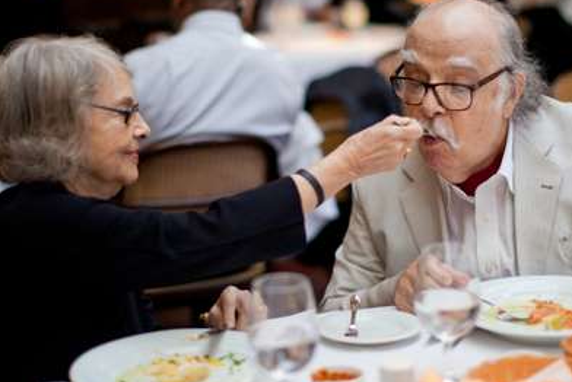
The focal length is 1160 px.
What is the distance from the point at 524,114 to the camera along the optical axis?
2.56m

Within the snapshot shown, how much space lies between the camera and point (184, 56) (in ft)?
13.3

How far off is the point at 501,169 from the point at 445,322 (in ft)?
2.90

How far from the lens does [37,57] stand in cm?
221

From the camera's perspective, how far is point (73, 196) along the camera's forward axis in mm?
2120

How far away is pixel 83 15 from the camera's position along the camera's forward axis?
10022 millimetres

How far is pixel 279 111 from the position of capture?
13.8ft

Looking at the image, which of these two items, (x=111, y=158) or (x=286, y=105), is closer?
(x=111, y=158)

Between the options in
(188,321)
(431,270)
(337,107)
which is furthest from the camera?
(337,107)

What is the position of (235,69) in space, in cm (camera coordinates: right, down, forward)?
(-18, -43, 410)

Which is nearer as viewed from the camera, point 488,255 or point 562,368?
point 562,368

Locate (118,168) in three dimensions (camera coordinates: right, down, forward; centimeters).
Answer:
(-33, -4, 228)

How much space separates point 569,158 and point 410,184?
1.16 feet

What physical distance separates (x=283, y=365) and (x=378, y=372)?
262mm

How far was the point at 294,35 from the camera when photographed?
6461 millimetres

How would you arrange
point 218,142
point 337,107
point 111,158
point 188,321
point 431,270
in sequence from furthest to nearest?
point 337,107 > point 188,321 > point 218,142 > point 111,158 > point 431,270

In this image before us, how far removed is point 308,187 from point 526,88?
0.68m

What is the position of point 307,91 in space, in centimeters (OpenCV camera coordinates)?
(10, -48, 558)

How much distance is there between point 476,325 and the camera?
2023 millimetres

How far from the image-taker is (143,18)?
897cm

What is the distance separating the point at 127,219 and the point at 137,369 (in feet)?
0.93

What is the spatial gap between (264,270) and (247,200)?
84.8 inches

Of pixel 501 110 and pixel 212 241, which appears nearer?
pixel 212 241
